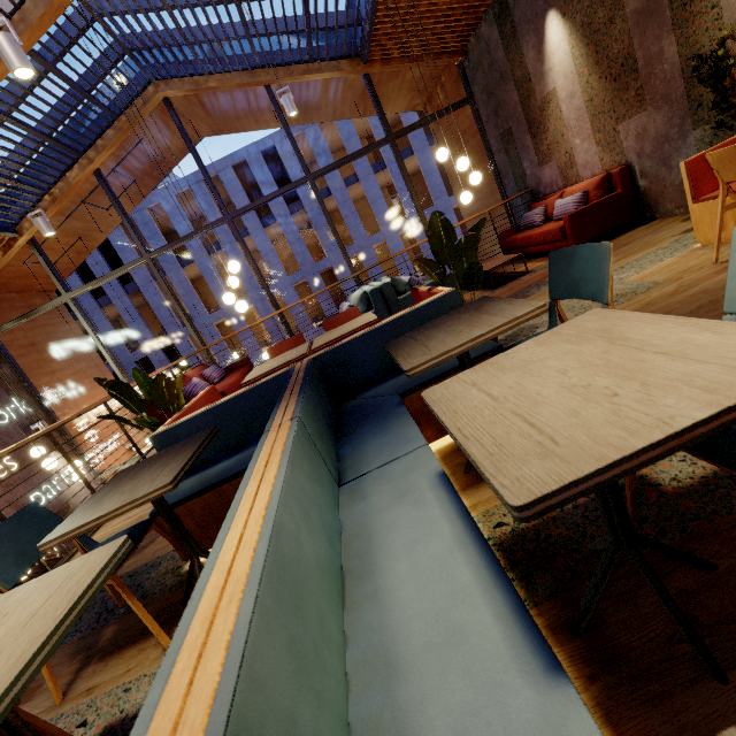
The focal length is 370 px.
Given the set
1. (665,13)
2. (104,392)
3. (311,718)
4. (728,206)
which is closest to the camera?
(311,718)

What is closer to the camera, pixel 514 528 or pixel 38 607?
pixel 38 607

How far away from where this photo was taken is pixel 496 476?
26.8 inches

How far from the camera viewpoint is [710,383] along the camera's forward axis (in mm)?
655

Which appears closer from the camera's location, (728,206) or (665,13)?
(728,206)

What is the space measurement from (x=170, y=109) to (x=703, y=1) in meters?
8.52

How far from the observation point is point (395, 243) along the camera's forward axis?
82.1ft

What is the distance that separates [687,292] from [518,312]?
7.19 ft

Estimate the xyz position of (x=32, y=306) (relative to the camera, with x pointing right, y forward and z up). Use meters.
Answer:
(-8.93, 9.80, 1.64)

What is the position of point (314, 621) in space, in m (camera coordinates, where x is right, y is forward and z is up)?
(-0.11, 0.77, -0.53)

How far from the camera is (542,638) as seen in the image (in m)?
0.71

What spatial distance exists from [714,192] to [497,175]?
595 cm

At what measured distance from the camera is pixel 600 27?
4.77 m

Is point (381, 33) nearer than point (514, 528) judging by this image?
No

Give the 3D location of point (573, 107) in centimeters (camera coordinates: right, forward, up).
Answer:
(320, 574, 406)

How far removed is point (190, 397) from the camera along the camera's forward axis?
5.66 metres

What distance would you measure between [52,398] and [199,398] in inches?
332

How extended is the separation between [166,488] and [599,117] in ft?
23.2

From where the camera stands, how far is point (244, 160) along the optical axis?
23141 mm

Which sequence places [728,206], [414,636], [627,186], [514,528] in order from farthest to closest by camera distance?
[627,186]
[728,206]
[514,528]
[414,636]

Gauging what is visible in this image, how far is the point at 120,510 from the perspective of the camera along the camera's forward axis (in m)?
1.54

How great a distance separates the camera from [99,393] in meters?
10.6

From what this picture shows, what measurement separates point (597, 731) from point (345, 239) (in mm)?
32812
